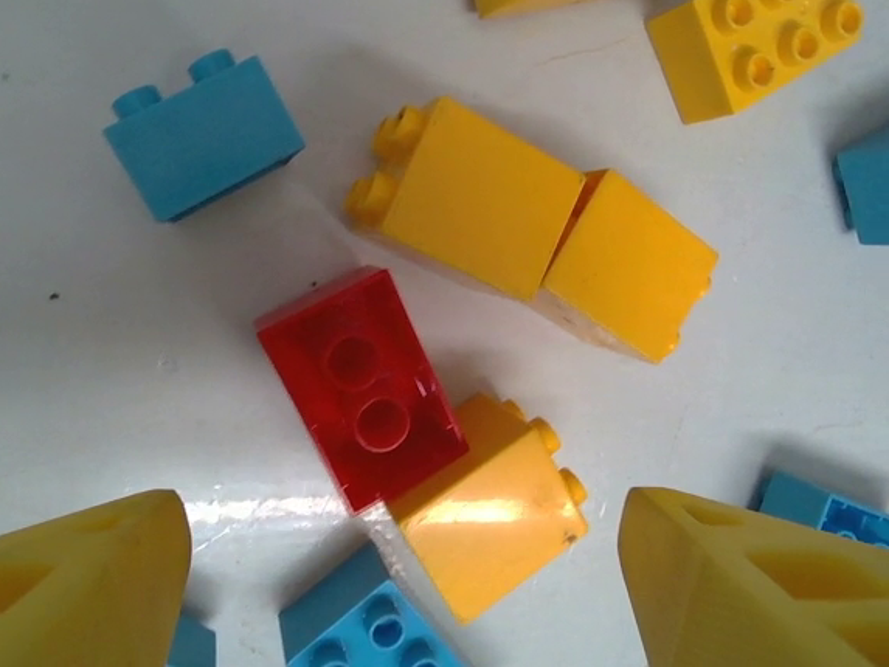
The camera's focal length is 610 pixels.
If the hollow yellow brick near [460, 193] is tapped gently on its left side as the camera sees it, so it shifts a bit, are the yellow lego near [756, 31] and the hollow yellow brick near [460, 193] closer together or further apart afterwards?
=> closer together
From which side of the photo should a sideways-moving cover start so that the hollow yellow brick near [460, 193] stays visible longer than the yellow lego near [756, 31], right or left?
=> right
